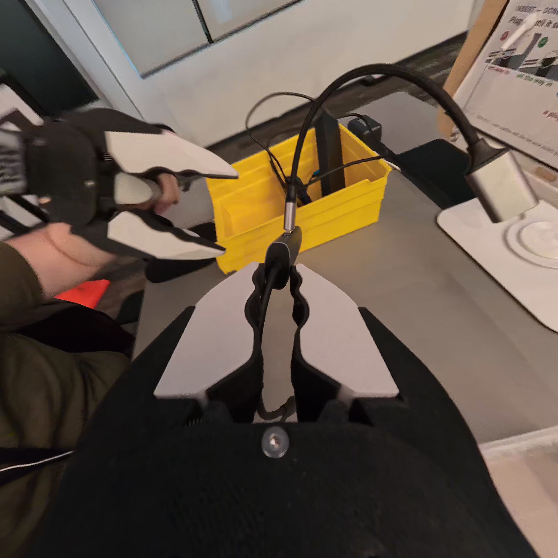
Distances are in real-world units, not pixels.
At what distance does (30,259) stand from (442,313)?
0.582 m

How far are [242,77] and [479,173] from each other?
9.460 ft

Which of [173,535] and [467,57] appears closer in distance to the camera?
[173,535]

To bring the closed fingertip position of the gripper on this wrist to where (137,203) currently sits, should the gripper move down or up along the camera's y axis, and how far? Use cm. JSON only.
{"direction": "up", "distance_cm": 6.1}

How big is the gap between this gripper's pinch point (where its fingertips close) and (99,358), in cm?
49.6

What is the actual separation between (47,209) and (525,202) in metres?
0.308

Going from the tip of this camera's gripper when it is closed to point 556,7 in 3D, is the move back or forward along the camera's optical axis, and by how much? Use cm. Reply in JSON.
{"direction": "forward", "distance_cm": 4.5}

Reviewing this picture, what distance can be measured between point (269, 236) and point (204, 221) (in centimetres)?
27.5

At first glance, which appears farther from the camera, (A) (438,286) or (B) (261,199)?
(B) (261,199)

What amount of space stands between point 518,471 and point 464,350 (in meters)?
0.107

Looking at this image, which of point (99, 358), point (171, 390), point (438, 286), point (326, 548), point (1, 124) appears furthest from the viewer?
point (1, 124)

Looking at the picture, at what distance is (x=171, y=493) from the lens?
0.043 meters

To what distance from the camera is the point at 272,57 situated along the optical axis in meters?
2.189

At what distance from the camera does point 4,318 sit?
1.086 ft

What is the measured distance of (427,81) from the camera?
4.59 inches

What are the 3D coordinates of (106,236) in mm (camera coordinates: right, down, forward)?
(-138, -34, 188)

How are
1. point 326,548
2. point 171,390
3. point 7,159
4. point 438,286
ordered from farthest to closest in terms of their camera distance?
point 438,286, point 7,159, point 171,390, point 326,548

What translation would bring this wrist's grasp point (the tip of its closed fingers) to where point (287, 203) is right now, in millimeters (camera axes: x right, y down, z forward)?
(8, -48, 24)

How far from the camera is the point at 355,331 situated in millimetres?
83

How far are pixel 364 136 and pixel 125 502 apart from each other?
0.589m

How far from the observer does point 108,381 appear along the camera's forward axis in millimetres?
414

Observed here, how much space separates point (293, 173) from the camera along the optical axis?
0.169 m

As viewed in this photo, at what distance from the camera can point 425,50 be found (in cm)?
243.5

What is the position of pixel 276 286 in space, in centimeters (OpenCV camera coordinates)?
(-0.2, 0.5, 14.5)

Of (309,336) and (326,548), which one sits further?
(309,336)

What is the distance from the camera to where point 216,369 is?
70 mm

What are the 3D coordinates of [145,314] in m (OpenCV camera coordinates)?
(-0.259, 0.069, 0.454)
